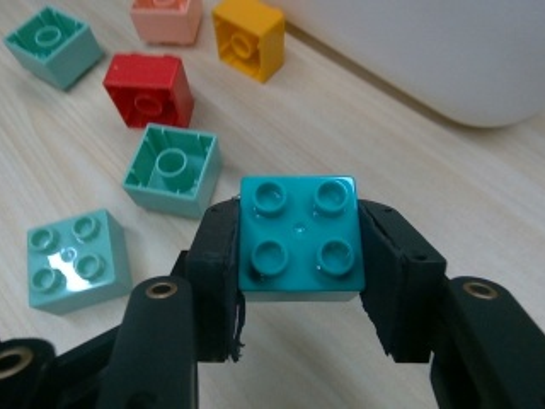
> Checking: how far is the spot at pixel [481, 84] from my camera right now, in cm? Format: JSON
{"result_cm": 15.0}
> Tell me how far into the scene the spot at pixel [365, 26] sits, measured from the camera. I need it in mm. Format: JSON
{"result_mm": 168}
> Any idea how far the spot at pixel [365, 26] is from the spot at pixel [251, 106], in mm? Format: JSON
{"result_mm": 66}
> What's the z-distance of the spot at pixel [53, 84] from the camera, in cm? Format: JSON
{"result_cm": 19.5}
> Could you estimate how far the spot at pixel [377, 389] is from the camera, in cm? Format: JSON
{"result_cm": 13.4}
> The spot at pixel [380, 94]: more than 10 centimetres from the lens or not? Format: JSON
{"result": true}
